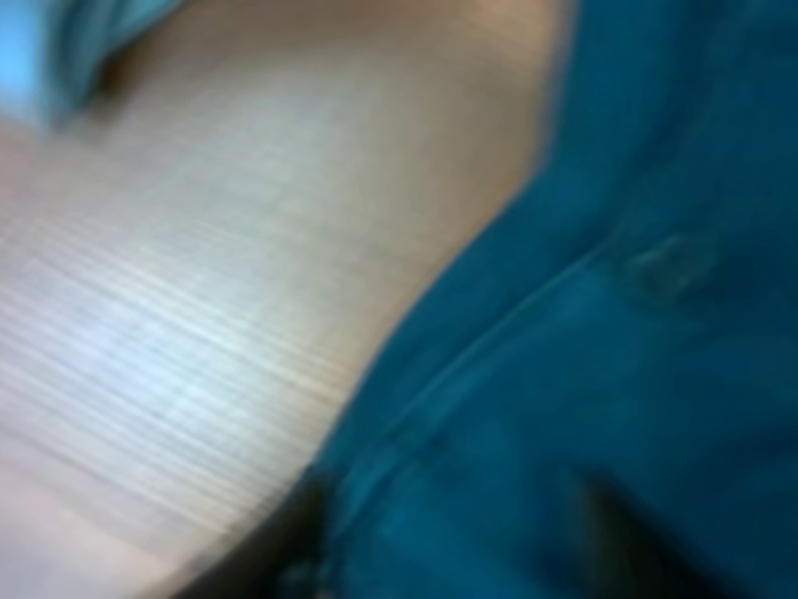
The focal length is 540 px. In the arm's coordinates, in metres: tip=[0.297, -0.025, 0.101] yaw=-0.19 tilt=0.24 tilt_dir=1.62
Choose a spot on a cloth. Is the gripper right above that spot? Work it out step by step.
Cloth: at (20, 50)
Spot straight below the gripper: (473, 336)
Gap right in the picture ≈ -0.135 m
Gap up in the picture ≈ 0.090 m
Picture right, in the arm's axes = (cos(yaw), sin(yaw)) = (cos(-0.19), sin(-0.19)) = (0.982, -0.189)
Picture up, in the arm's axes = (-sin(yaw), cos(yaw)) = (0.189, 0.982)
Move = gap right * picture right + gap up * picture up = -0.135 * (0.982, -0.189) + 0.090 * (0.189, 0.982) = (-0.116, 0.114) m
New position = tip + move = (0.297, -0.025) + (-0.116, 0.114) = (0.181, 0.089) m
Length of the move = sqrt((-0.116)^2 + 0.114^2) = 0.163 m
Lined up (within 0.02 m)? 0.163 >= 0.02, so no
